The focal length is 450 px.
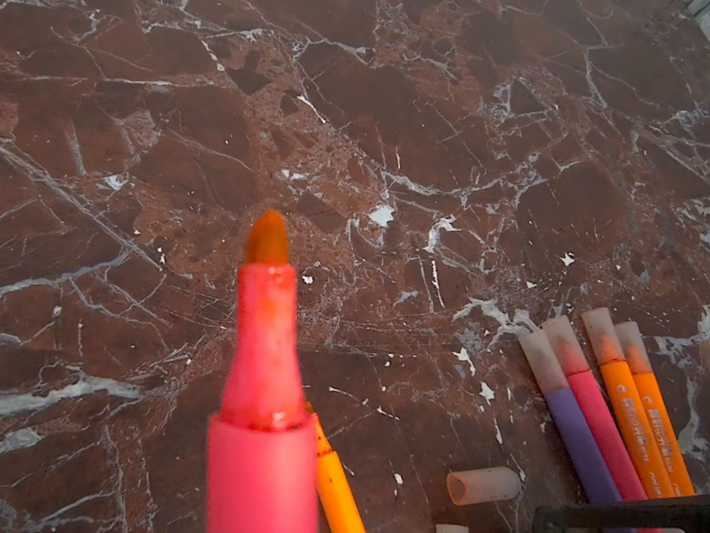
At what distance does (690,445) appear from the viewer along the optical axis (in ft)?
1.16

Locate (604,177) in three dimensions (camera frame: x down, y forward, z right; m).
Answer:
(-0.071, 0.462, 0.212)

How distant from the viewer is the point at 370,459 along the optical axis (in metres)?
0.24

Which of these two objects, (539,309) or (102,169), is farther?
(539,309)

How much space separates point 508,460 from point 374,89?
0.872 ft

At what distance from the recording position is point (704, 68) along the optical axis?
0.67 m

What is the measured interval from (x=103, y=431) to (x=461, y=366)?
208mm

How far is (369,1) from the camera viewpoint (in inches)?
16.94

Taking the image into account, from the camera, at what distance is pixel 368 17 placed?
418mm

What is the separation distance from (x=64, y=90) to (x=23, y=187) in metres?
0.07

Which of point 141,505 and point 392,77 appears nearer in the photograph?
point 141,505

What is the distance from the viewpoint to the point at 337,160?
0.33m

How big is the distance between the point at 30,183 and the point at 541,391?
0.33 meters

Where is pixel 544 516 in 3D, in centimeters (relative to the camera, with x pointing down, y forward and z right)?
(12.1, 25.0, 9.4)

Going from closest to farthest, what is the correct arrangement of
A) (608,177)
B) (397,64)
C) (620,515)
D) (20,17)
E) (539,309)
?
(620,515), (20,17), (539,309), (397,64), (608,177)

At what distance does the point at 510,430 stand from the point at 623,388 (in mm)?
91

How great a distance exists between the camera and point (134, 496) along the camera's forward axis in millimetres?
178

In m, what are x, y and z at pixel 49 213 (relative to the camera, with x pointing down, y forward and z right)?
(-0.027, 0.215, -0.162)

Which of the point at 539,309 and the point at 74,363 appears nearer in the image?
the point at 74,363

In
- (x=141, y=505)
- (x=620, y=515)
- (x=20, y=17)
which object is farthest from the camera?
(x=20, y=17)

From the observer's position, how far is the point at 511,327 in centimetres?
32.9

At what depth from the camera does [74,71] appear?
0.855 ft

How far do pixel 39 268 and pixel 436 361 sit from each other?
228 mm
